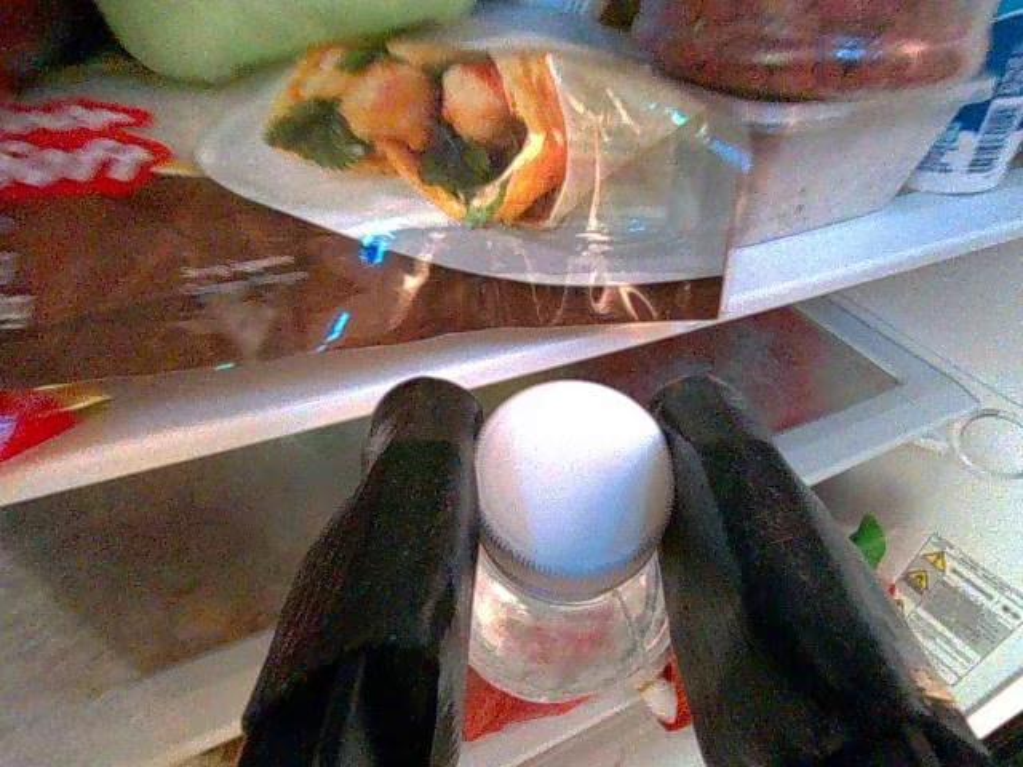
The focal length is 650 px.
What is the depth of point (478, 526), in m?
0.079
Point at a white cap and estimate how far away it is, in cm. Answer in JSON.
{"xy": [573, 462], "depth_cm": 8.2}
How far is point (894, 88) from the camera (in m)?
0.175
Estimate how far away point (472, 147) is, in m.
0.129
